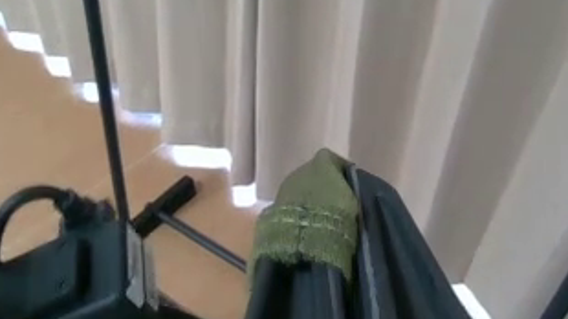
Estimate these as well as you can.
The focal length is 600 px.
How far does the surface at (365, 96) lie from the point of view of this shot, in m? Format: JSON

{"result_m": 0.93}

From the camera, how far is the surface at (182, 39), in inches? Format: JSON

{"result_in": 43}

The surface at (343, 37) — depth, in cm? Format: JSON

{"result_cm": 93}

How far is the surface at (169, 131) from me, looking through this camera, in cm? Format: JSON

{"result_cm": 128}

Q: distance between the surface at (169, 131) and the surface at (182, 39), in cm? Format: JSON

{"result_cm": 24}

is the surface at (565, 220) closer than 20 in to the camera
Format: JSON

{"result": false}

